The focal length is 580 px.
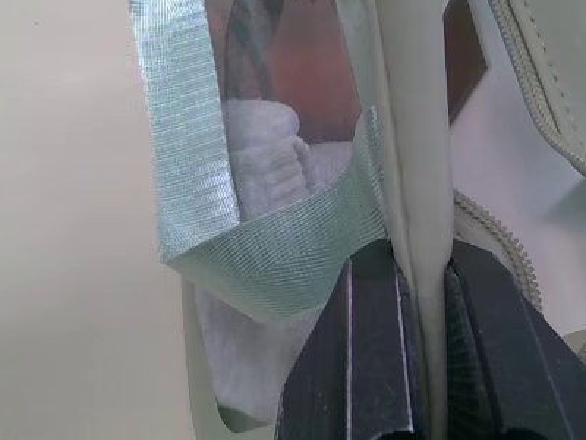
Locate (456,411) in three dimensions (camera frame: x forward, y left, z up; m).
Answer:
(0.066, -0.019, -0.023)

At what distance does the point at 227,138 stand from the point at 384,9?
0.232 ft

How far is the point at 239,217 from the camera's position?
134mm

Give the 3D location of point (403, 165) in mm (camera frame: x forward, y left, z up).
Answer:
(78, -15, 7)

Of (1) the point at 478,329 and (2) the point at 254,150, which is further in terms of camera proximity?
(2) the point at 254,150

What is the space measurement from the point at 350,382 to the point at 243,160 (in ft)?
0.294

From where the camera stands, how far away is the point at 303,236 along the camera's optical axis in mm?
112

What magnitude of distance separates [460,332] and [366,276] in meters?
0.014

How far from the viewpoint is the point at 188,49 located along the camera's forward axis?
0.154 m

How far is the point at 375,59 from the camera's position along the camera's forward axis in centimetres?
8.1

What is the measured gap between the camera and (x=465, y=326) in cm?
6.5

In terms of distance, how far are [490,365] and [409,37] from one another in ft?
0.151

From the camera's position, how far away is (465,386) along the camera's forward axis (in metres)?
0.064

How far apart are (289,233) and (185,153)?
0.139 ft

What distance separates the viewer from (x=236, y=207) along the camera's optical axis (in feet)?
0.443

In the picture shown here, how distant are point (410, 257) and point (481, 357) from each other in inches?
0.70

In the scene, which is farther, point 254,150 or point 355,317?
point 254,150

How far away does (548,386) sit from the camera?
5.8 cm

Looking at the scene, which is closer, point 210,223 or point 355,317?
point 355,317

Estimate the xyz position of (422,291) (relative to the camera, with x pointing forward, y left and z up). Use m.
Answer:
(0.074, -0.017, -0.009)

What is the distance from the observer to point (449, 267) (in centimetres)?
7.5
